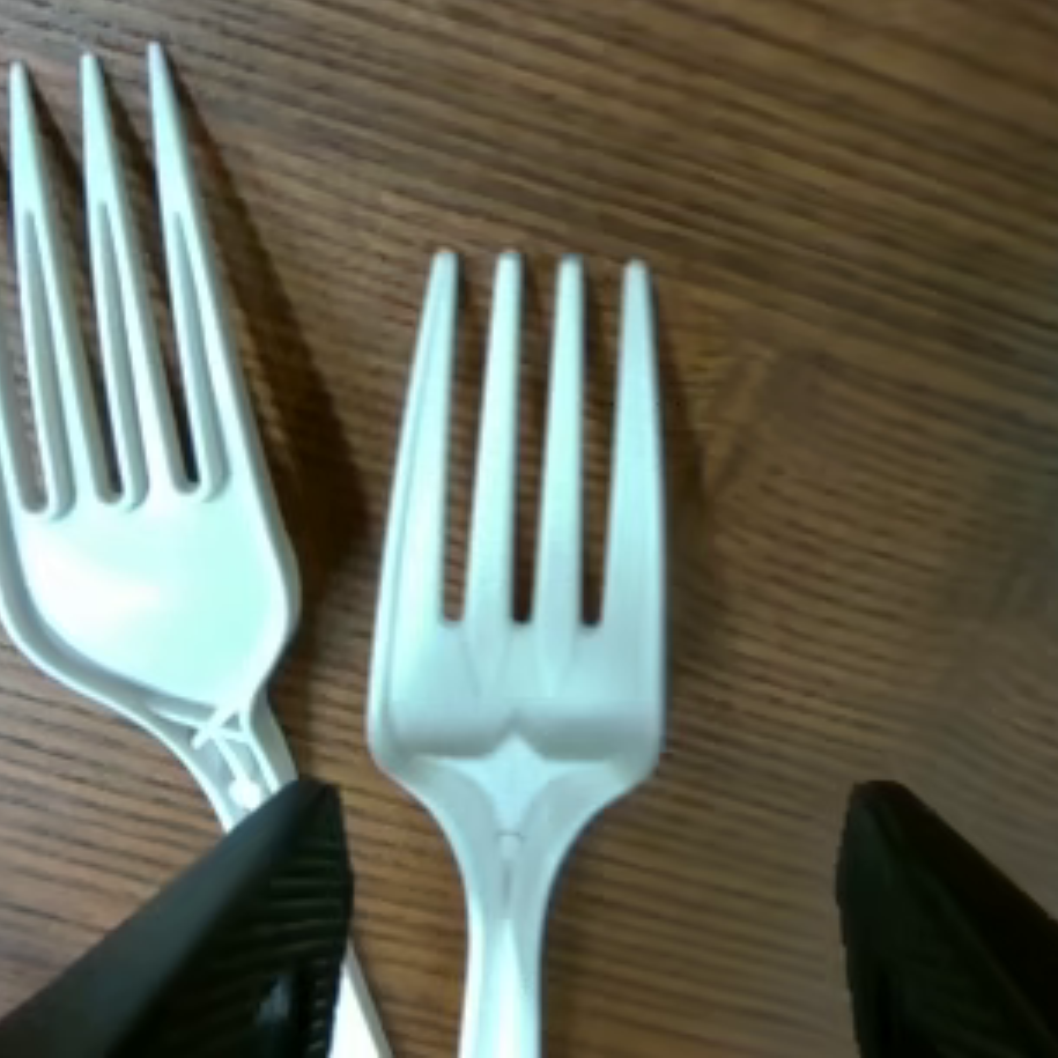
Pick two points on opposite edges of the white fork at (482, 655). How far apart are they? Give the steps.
True span ≈ 2.9 cm
Endpoints: (376, 655), (664, 655)
Span in the image = 664 - 376 = 288 px
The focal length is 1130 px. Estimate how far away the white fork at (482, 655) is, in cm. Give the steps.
Distance from the camera = focal length × true span / span in the image = 1130 × 2.9 / 288 = 11.4 cm
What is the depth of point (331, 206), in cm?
10.4
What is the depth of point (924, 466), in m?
0.114
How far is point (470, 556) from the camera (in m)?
0.112
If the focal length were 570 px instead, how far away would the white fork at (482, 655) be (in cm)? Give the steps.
Distance from the camera = focal length × true span / span in the image = 570 × 2.9 / 288 = 5.7 cm
